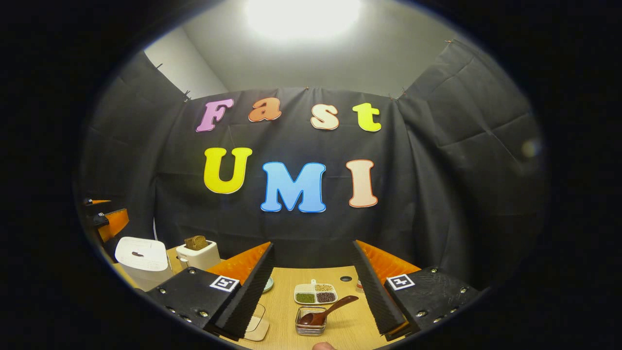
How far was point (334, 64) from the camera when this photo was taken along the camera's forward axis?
1.730 meters

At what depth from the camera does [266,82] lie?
7.166 ft

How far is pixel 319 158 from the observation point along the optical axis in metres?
0.906

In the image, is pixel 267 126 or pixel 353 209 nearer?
pixel 353 209

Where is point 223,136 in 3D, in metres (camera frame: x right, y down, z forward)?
(-0.594, -0.318, 0.889)

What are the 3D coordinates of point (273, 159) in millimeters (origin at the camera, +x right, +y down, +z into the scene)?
(-226, -126, 887)

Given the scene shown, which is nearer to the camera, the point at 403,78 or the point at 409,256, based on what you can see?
the point at 409,256

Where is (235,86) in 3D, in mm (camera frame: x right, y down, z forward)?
(-1454, -1981, 2227)

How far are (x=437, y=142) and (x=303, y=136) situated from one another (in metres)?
0.828

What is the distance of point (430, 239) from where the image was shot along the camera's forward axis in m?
0.564

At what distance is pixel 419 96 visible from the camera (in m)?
0.824

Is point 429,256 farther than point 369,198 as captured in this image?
No

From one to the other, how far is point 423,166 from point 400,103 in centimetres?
73.9

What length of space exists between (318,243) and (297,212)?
0.227 meters

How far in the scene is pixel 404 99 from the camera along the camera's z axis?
1.014 m

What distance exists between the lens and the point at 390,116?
1046mm

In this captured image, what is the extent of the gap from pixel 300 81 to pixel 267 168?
218.3cm

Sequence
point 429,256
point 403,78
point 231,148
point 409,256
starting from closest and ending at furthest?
point 429,256, point 409,256, point 231,148, point 403,78

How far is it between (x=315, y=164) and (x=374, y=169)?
1.200 feet

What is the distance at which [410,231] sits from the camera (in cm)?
71.5

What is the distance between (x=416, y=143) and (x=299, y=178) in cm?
80.9

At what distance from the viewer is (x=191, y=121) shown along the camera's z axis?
2.883 feet

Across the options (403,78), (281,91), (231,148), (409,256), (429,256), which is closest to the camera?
(429,256)
